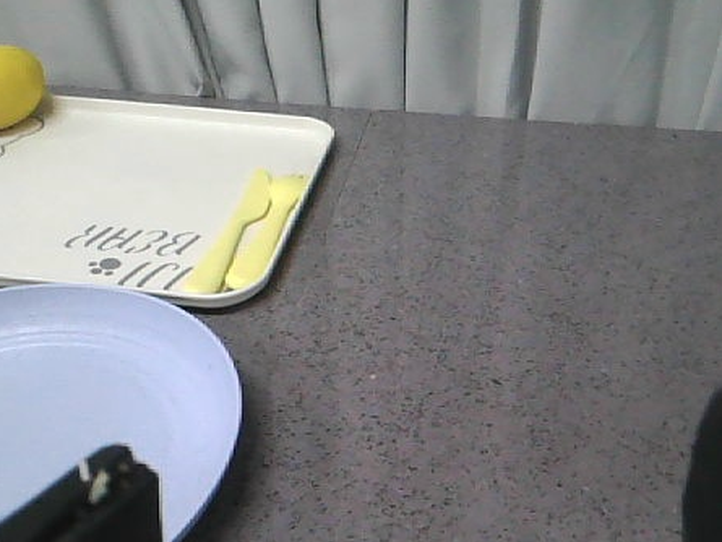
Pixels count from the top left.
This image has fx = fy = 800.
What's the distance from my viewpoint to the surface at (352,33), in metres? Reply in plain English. Estimated at 0.705 metres.
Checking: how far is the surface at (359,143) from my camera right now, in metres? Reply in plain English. 0.675 metres, roughly.
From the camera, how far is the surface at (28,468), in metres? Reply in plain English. 0.386 metres or so.
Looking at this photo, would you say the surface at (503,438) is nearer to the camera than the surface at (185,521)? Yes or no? No.
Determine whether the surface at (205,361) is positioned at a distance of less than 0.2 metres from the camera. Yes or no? No.
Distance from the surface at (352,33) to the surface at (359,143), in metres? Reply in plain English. The distance is about 0.106 metres.
